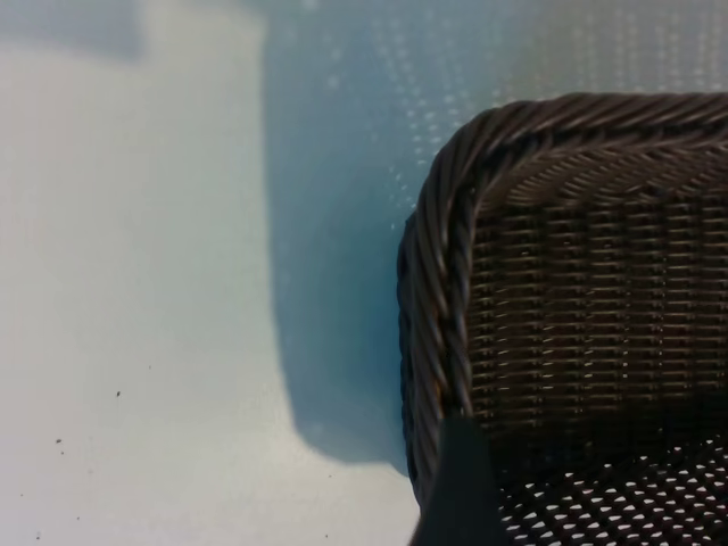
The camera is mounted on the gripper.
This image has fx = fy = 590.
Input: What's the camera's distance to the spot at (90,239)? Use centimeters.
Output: 20.2
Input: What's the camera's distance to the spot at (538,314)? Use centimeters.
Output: 25.5
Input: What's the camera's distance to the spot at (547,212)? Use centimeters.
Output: 24.6
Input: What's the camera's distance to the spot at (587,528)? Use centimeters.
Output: 26.1
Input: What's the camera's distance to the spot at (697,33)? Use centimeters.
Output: 26.4
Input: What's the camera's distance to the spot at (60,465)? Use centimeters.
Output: 21.0
